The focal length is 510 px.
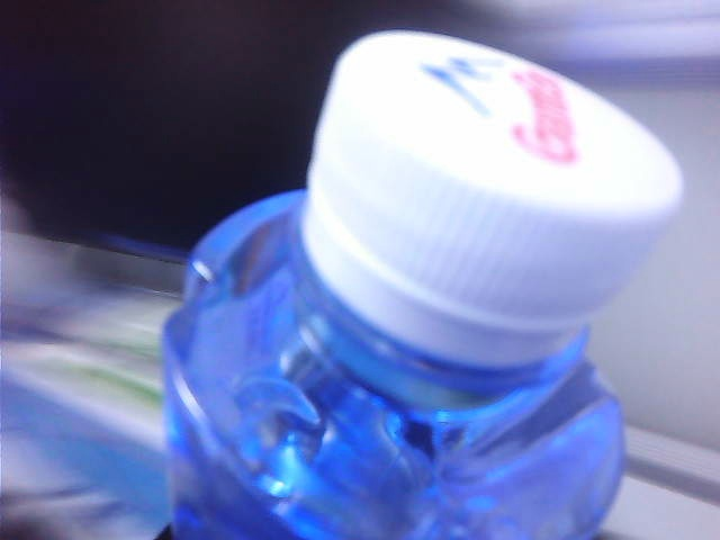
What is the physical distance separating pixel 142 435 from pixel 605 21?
1.354 feet

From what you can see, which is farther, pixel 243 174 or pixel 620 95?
pixel 243 174

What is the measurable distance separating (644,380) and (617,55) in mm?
218

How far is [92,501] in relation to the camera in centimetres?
42.8

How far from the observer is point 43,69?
17.41 inches

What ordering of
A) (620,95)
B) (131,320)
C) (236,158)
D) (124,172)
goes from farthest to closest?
(131,320), (124,172), (236,158), (620,95)

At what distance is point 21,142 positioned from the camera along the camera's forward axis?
505mm

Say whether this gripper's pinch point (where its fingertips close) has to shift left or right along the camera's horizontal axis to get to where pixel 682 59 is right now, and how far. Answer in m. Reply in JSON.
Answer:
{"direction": "right", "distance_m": 0.190}

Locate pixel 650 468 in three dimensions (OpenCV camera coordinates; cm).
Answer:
(20.0, 14.1, 36.2)

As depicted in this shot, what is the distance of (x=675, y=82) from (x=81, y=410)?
48.0 cm

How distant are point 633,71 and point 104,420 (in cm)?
44.2

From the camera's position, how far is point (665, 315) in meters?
0.338

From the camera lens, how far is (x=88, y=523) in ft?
1.346

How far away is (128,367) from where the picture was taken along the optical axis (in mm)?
429

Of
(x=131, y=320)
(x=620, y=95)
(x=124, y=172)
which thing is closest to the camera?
(x=620, y=95)

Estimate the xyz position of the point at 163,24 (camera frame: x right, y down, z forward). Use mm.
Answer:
(-142, -171, 359)

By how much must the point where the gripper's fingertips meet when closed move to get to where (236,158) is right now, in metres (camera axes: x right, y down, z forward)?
(-0.084, -0.116, 0.271)

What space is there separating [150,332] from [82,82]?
22.3 centimetres

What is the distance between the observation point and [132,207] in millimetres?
445

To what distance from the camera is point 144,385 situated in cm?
40.5

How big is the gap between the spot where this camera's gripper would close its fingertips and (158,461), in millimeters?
318

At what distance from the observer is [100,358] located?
447mm

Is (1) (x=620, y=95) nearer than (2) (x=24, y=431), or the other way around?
(1) (x=620, y=95)

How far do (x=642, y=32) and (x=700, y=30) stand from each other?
30 mm

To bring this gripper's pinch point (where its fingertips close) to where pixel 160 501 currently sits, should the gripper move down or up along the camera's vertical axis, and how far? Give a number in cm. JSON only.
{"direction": "down", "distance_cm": 13.2}

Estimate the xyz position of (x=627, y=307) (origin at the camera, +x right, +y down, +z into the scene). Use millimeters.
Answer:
(177, 27, 349)

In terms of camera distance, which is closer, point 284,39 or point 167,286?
point 284,39
